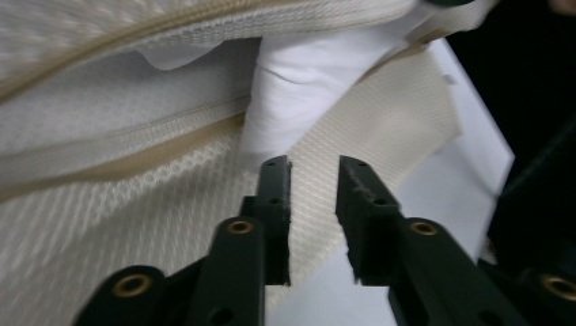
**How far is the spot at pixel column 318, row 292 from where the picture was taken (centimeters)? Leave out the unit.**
13

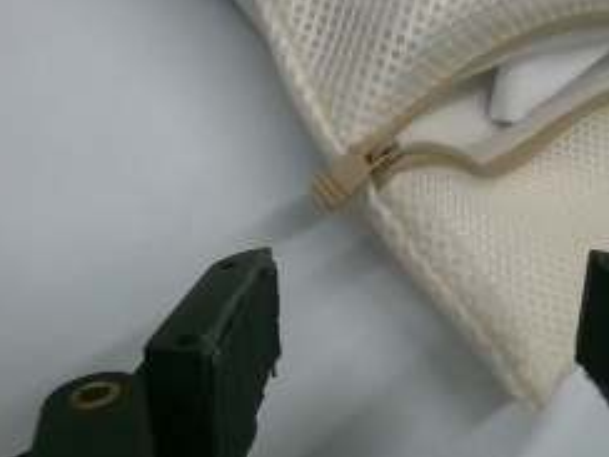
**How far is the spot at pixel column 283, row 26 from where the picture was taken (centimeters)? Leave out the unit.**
17

